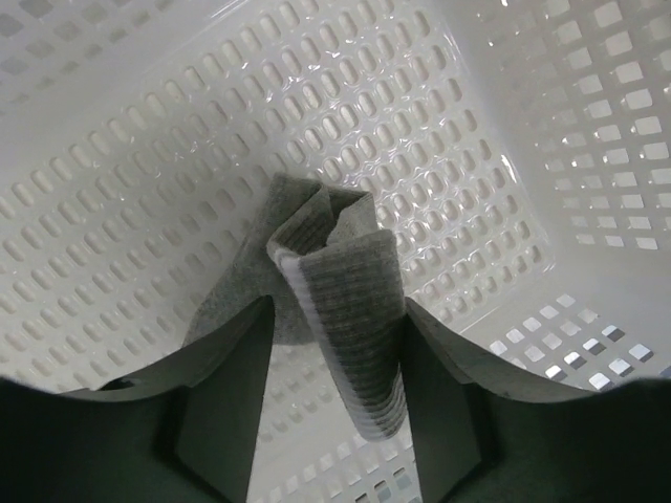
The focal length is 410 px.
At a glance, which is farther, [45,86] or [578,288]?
[578,288]

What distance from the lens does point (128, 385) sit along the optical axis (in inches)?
2.83

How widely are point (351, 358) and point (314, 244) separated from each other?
58 millimetres

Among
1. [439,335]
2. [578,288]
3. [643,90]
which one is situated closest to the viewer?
[439,335]

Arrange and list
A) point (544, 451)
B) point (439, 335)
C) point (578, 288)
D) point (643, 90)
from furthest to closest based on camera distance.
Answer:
point (578, 288), point (643, 90), point (439, 335), point (544, 451)

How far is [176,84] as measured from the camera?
0.167 metres

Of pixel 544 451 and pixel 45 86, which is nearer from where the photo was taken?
pixel 544 451

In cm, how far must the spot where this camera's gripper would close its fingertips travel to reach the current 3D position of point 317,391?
8.3

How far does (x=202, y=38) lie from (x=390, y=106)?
0.082 meters

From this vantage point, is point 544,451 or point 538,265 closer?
point 544,451

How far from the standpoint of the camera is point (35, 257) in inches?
6.89

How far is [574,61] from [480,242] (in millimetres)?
87

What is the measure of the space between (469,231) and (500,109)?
0.058 m

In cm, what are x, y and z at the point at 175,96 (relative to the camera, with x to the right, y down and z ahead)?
(-6.7, -6.6, 16.8)

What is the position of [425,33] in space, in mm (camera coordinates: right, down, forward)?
(38, -97, 176)

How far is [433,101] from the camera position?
18.4 centimetres

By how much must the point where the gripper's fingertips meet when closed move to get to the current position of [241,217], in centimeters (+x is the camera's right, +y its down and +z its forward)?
(-4.1, -3.5, 3.5)

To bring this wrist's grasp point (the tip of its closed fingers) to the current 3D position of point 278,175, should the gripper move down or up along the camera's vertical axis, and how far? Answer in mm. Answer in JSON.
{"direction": "up", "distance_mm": 53}

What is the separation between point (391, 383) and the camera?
0.445 ft

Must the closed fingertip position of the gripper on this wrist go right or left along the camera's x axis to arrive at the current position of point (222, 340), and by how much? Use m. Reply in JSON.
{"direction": "left", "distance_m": 0.026}

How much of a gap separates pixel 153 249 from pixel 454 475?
0.503 ft

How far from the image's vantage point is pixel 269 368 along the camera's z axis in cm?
20.6

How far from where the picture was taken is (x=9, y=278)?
175 millimetres

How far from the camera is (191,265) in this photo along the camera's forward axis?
18.6cm

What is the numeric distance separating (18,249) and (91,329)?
45 millimetres

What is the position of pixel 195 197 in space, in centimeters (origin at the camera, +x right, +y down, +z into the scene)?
(-6.2, -2.6, 17.8)

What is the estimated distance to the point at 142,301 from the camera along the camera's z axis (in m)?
0.187
